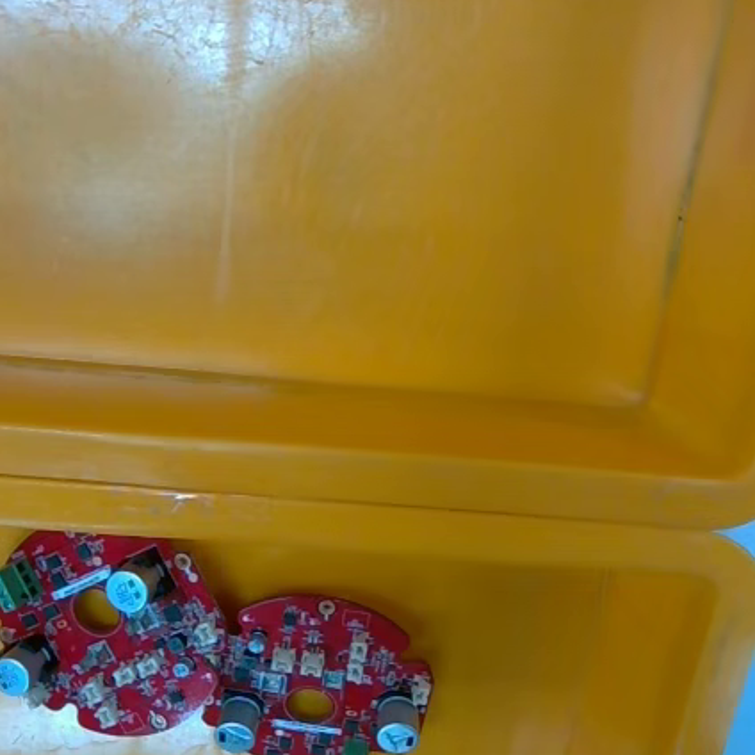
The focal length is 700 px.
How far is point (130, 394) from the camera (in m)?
0.221
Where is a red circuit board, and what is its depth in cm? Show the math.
Pixel: (166, 663)
Edge pixels: (0, 627), (224, 644)
Size in pixels = √((224 - 0)² + (644 - 627)²) = 225 px
Actual size ≈ 8.9 cm
Depth = focal length · actual size / size in pixels = 700 · 8.9 / 225 = 27.7 cm
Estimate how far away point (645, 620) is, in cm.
25.1
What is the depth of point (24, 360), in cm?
24.3
